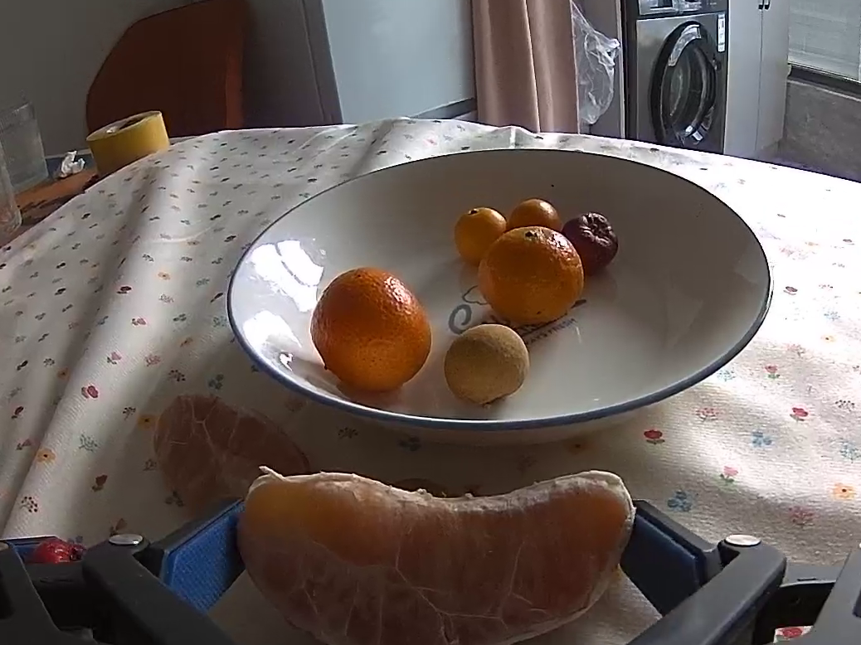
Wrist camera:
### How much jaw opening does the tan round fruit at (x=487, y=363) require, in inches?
1.1 in

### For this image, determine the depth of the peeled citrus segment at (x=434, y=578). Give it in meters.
0.109 m

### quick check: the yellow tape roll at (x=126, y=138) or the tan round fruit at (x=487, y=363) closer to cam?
the tan round fruit

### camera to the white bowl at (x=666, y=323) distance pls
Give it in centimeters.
22.3 cm

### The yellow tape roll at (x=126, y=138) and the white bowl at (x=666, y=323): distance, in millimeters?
506 mm

